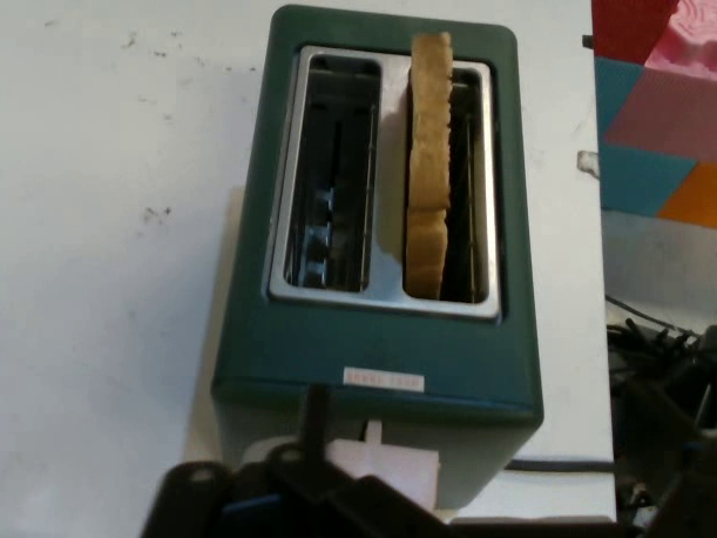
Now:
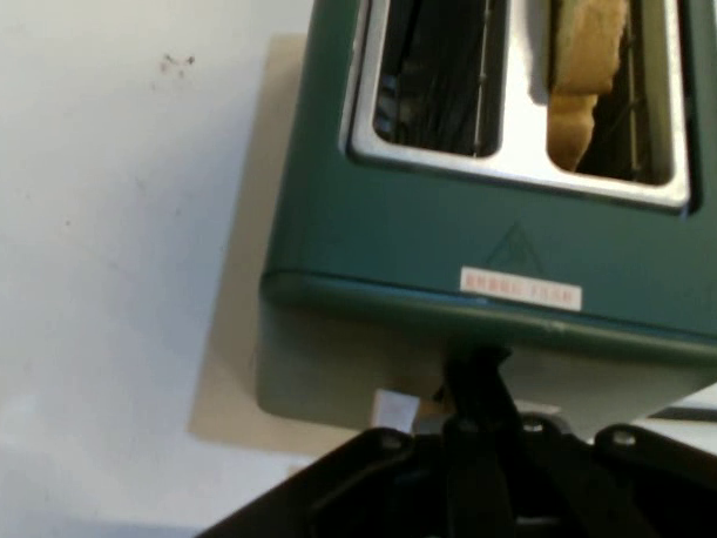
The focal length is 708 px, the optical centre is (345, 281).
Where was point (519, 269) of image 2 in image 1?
[383, 367]
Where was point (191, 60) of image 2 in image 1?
[168, 211]
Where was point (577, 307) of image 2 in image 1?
[422, 389]
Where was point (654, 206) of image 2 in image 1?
[475, 318]
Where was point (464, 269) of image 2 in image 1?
[345, 369]
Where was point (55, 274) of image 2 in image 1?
[64, 390]
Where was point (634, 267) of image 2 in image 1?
[461, 360]
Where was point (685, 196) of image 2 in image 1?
[497, 309]
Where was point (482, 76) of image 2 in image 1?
[365, 232]
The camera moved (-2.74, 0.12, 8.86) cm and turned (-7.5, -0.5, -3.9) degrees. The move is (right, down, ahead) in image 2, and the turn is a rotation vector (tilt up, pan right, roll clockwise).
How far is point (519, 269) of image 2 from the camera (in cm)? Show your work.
Match in image 1: (383, 367)
Lens distortion: small
Without the rotation = (383, 367) rotated by (7.5, 0.5, 3.9) degrees = (386, 277)
Shift in x = 386 − 519 = -133 px
Pixels from centre = 386 − 345 = 41 px
Depth = (focal length × move right − pixels from centre × move ahead) ÷ shift = (708 × (-2.74) − 41 × 8.86) ÷ (-133) = (-1939.92 − 363.26) ÷ (-133) = -2303.18 ÷ (-133) = 17.3 cm
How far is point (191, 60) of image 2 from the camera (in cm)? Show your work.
Match in image 1: (168, 211)
Lens distortion: small
Without the rotation = (168, 211) rotated by (7.5, 0.5, 3.9) degrees = (179, 104)
Shift in y = 104 − 60 = 44 px
Pixels from centre = 104 − 281 = -177 px
Depth = (focal length × move down − pixels from centre × move ahead) ÷ shift = (708 × 0.12 − (-177) × 8.86) ÷ 44 = (84.96 − (-1568.22)) ÷ 44 = 1653.18 ÷ 44 = 37.6 cm
